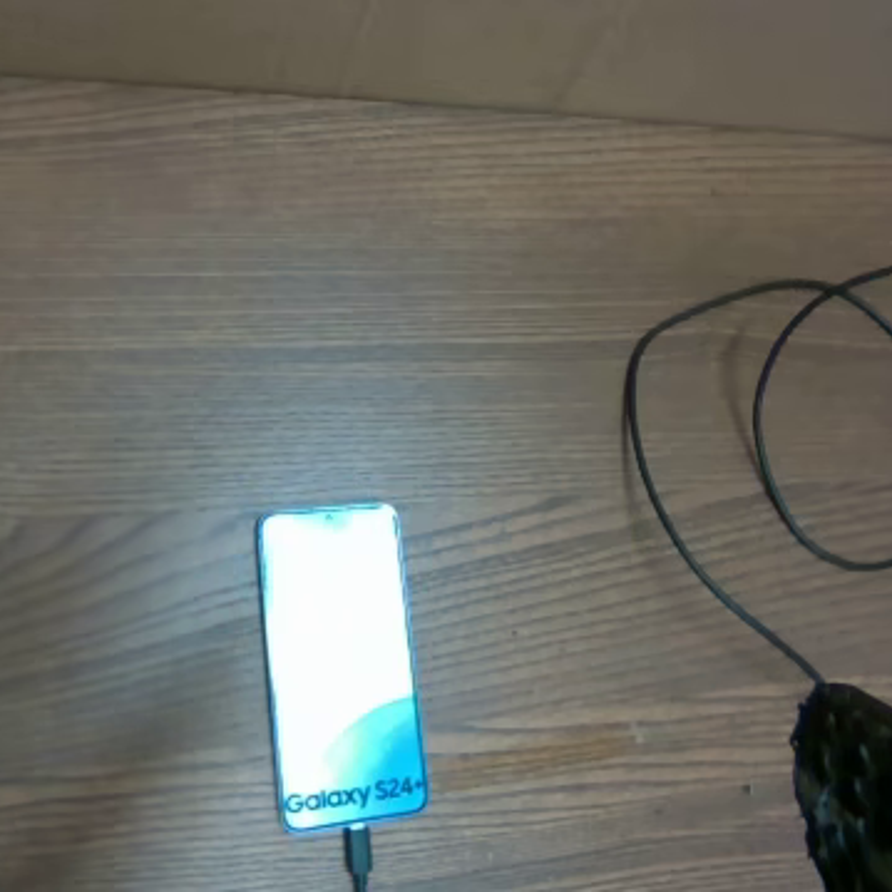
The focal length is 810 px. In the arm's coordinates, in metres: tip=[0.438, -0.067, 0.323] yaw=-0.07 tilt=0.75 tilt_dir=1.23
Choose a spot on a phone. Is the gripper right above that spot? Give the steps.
Phone: pixel (339, 644)
Where the gripper would land: (191, 674)
Error right in the picture ≈ 0.074 m
Error up in the picture ≈ 0.015 m
Picture right, in the arm's axes = (cos(yaw), sin(yaw)) = (cos(-0.07), sin(-0.07)) = (0.998, -0.070)
Picture up, in the arm's axes = (-sin(yaw), cos(yaw)) = (0.070, 0.998)
Move = error right * picture right + error up * picture up = 0.074 * (0.998, -0.070) + 0.015 * (0.070, 0.998) = (0.075, 0.010) m
Goal = tip + move = (0.438, -0.067) + (0.075, 0.010) = (0.513, -0.057) m
Distance to move = sqrt(0.075^2 + 0.010^2) = 0.076 m
Lined up (within 0.02 m)? 0.076 >= 0.02, so no
